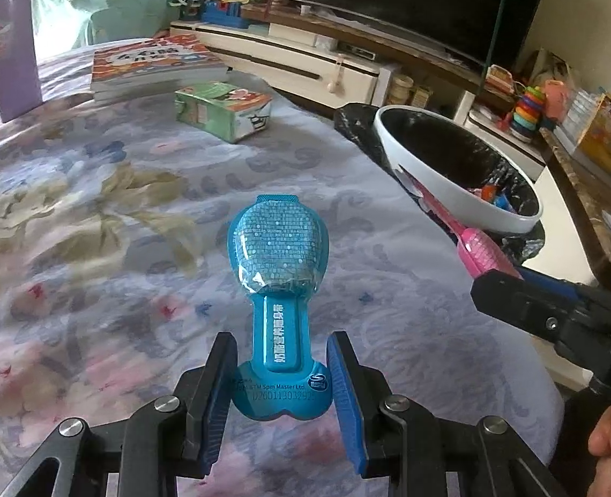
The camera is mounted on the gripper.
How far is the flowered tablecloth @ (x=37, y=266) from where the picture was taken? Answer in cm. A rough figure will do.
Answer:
15
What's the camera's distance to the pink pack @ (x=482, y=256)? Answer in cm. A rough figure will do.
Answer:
13
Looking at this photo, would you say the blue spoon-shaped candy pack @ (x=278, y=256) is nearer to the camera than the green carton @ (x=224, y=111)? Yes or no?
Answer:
yes
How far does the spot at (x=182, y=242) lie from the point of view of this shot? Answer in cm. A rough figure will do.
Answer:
18
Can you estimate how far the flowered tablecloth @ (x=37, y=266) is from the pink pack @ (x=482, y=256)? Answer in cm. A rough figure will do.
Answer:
24
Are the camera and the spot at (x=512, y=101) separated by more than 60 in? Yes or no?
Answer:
no
